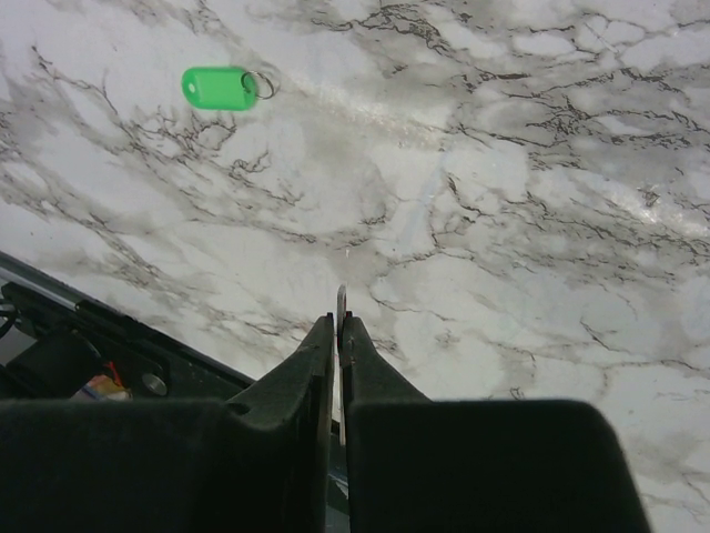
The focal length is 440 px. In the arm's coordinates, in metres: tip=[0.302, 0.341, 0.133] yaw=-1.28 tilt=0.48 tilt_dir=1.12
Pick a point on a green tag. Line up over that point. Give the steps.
Green tag: pixel (211, 88)
Where the gripper would land: (421, 200)
Offset right in the picture ≈ -0.122 m
Offset up in the picture ≈ 0.054 m
Picture right, in the arm's axes = (cos(yaw), sin(yaw)) = (cos(-1.28), sin(-1.28)) = (0.287, -0.958)
Picture up, in the arm's axes = (-sin(yaw), cos(yaw)) = (0.958, 0.287)
Move = offset right × picture right + offset up × picture up = -0.122 × (0.287, -0.958) + 0.054 × (0.958, 0.287) = (0.017, 0.132) m
Goal = tip + move = (0.302, 0.341) + (0.017, 0.132) = (0.319, 0.473) m
Distance to move = √(0.017² + 0.132²) = 0.133 m
Lined up before moving (within 0.02 m)? 0.133 ≥ 0.02, so no
